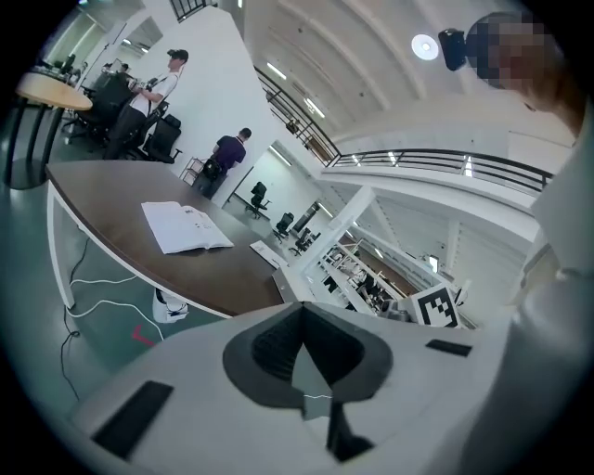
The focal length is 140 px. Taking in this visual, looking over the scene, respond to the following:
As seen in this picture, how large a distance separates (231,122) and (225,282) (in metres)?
3.122

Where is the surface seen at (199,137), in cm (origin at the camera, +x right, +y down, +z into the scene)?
(-191.9, -185.1, 201.6)

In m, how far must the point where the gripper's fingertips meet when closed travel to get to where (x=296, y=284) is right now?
0.595

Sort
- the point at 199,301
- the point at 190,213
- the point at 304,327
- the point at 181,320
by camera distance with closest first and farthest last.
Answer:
the point at 304,327 < the point at 181,320 < the point at 199,301 < the point at 190,213

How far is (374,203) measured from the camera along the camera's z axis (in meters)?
3.392

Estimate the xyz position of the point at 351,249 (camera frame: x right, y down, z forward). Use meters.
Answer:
(1.078, 0.309, 2.801)

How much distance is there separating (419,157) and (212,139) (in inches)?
167.93

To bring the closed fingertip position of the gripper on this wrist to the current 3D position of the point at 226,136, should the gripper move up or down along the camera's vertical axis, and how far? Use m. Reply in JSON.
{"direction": "up", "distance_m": 1.579}

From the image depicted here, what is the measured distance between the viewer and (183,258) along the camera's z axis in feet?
1.229

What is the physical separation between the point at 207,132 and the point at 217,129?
205 millimetres

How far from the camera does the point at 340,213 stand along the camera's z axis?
272.6cm

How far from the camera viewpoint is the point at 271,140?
2.668 meters

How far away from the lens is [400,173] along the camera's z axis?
2.010m

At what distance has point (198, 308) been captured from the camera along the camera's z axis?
30.7 centimetres

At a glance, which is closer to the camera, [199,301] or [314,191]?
[199,301]

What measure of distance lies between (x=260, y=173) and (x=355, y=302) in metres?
5.082

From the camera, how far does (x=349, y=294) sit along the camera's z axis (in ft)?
6.223

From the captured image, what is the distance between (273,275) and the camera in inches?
29.06

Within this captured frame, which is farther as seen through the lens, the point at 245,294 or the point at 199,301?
the point at 245,294

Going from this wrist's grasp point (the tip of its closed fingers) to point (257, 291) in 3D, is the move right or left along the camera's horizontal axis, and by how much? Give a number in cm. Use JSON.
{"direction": "left", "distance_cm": 17.8}

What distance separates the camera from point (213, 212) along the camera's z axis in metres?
0.819

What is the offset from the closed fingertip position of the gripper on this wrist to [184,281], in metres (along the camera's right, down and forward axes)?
(-0.332, 0.080, 0.207)

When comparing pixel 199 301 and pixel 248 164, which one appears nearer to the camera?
pixel 199 301

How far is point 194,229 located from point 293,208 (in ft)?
18.189

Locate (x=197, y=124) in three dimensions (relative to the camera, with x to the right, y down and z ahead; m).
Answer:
(-1.942, -2.088, 1.891)

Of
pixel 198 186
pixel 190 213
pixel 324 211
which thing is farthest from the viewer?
pixel 324 211

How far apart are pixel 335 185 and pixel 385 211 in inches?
64.89
